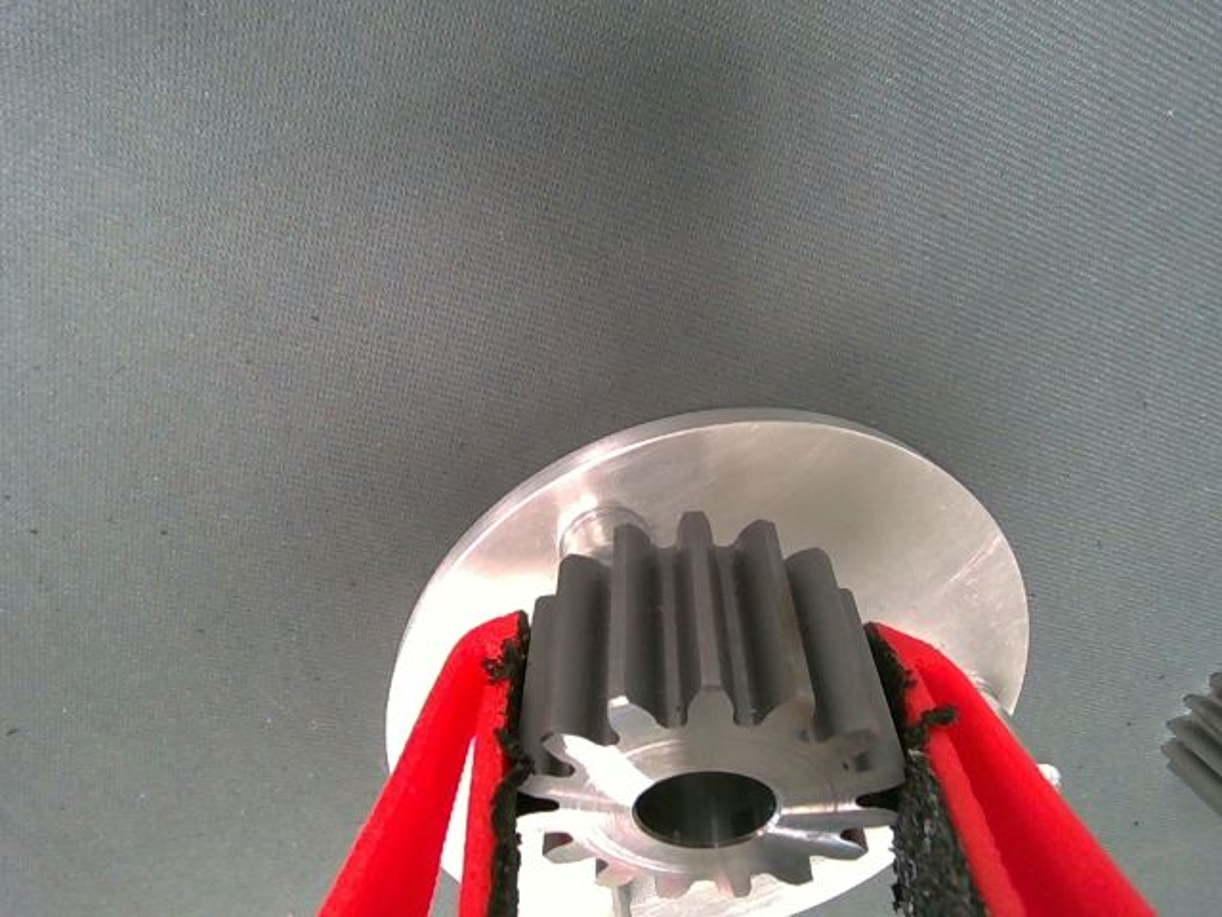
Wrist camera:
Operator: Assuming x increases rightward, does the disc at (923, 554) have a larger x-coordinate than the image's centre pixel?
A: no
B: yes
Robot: B
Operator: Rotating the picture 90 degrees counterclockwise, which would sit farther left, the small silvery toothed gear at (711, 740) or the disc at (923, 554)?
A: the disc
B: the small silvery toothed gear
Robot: A
